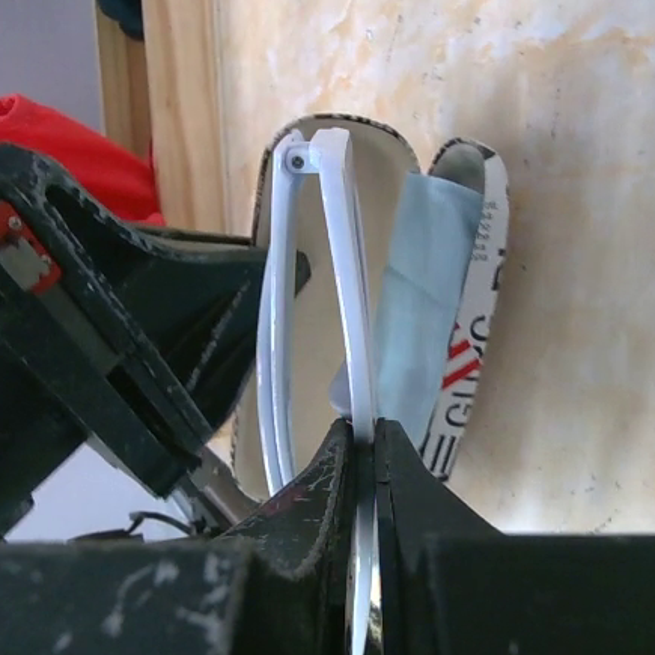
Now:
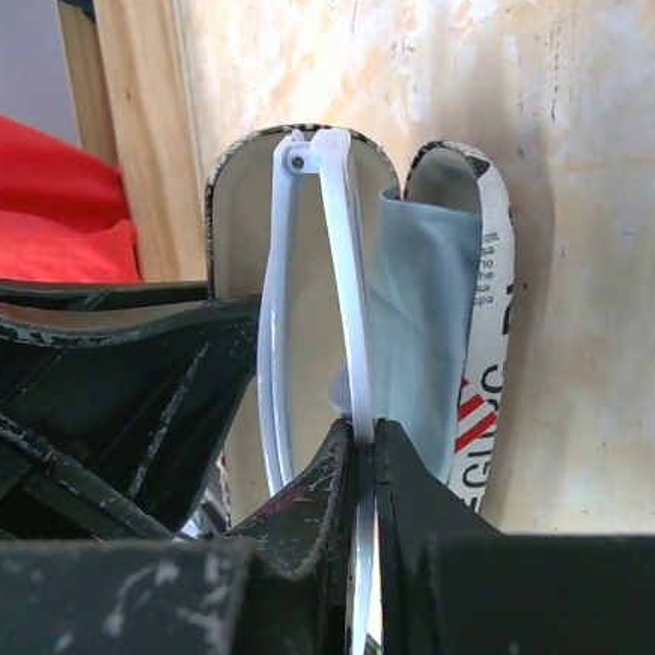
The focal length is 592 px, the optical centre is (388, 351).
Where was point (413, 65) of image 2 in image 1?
[440, 91]
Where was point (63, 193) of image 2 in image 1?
[104, 185]
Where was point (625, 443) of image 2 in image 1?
[597, 389]
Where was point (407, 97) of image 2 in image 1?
[433, 116]
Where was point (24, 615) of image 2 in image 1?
on the gripper
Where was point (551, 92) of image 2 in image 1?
[553, 117]
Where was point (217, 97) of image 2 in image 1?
[251, 110]
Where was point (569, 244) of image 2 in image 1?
[561, 234]
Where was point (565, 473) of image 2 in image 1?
[548, 419]
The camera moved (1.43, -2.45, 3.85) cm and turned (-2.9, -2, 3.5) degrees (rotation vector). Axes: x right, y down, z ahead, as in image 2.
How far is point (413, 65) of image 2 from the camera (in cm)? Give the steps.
Match in image 1: (440, 91)
Lens distortion: small
With the camera's turn undone = (440, 91) rotated by (2.9, 2, -3.5) degrees = (445, 50)
Shift in x = 445 - 413 = 32 px
Pixels from centre = 445 - 388 = 57 px
Depth = (focal length * move right - pixels from centre * move ahead) / shift = (592 * 1.43 - 57 * 3.85) / 32 = (846.56 - 219.45) / 32 = 627.11 / 32 = 19.6 cm
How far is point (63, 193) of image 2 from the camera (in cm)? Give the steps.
Match in image 1: (104, 185)
Lens distortion: small
With the camera's turn undone = (104, 185) rotated by (2.9, 2, -3.5) degrees = (115, 172)
Shift in x = 115 - 63 = 52 px
Pixels from centre = 115 - 388 = -273 px
Depth = (focal length * move right - pixels from centre * move ahead) / shift = (592 * 1.43 - (-273) * 3.85) / 52 = (846.56 - (-1051.05)) / 52 = 1897.61 / 52 = 36.5 cm
